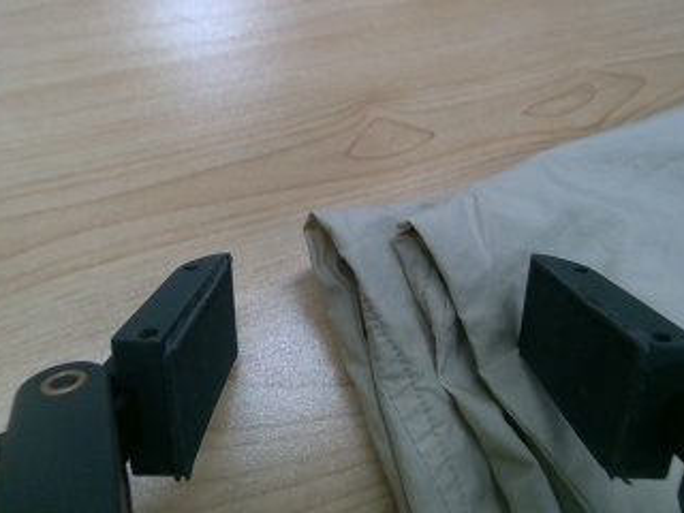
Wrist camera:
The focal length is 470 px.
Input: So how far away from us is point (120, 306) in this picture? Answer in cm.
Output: Somewhere near 11 cm.
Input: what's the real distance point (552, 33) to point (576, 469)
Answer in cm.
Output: Approximately 18 cm.
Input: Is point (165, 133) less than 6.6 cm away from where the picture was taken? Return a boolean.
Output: False
